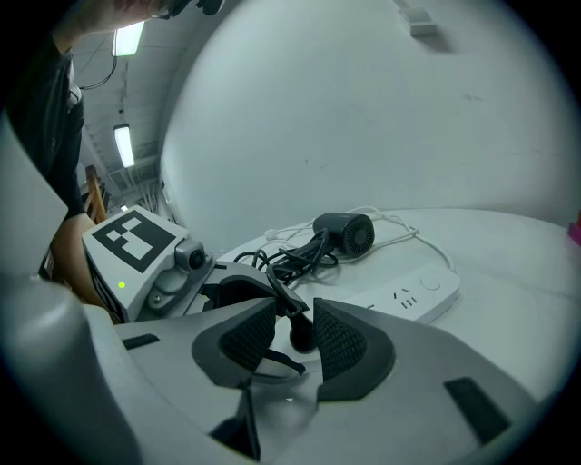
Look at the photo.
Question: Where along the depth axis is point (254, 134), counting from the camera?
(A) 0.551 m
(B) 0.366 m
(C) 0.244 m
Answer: A

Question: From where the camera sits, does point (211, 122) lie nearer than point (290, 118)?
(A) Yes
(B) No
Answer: B

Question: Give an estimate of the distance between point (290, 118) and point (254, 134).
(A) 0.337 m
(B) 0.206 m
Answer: B

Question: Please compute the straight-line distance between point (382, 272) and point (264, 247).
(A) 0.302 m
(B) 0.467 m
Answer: A

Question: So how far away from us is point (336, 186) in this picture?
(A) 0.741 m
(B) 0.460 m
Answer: B

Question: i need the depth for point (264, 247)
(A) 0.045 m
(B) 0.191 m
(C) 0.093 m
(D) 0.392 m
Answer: D

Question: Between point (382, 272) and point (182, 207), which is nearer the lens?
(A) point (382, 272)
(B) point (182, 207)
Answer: A

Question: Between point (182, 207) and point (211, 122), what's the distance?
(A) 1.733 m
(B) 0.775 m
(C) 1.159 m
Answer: A

